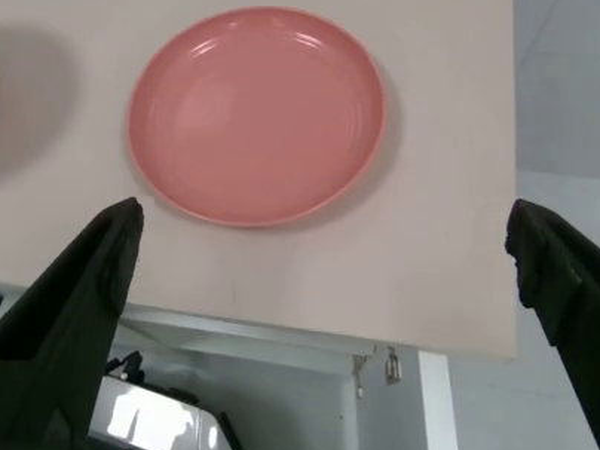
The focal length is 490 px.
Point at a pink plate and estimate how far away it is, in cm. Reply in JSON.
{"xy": [259, 107], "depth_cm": 34.7}
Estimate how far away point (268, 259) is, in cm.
30.4
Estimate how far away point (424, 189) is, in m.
0.312
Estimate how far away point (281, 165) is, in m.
0.328
